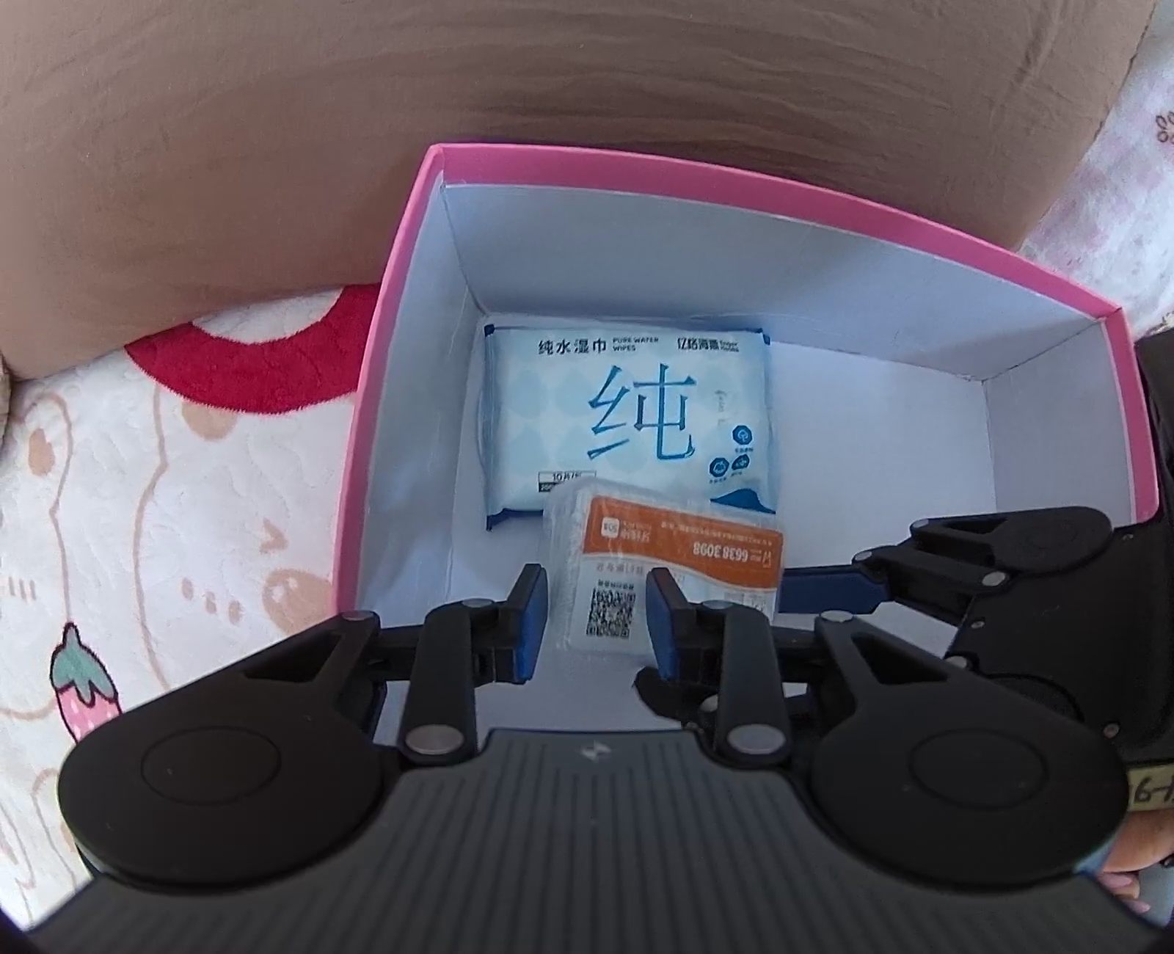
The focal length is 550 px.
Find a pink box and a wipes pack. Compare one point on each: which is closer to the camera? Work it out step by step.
Pink box: pixel (808, 213), depth ≈ 15.0 cm
Wipes pack: pixel (624, 419), depth ≈ 21.2 cm
Depths: 15.0 < 21.2
Closer to the camera: pink box
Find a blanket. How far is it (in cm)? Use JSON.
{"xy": [184, 478], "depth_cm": 20.9}
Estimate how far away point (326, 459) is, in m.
0.22
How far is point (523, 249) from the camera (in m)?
0.18
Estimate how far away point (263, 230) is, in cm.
17.5
